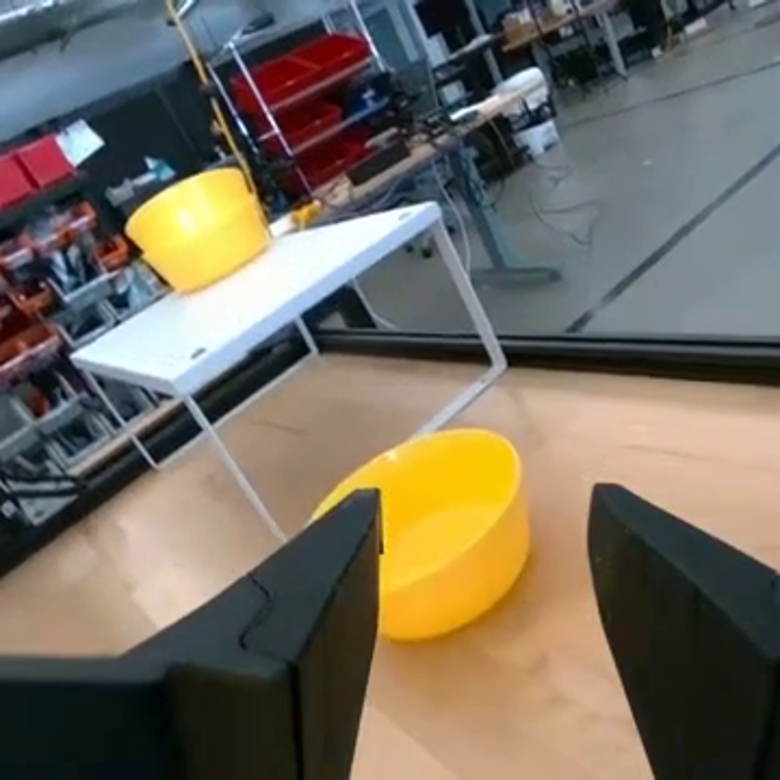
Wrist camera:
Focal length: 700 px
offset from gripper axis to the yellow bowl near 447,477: 9 mm to the right, then 124 mm down
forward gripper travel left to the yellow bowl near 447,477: 252 mm
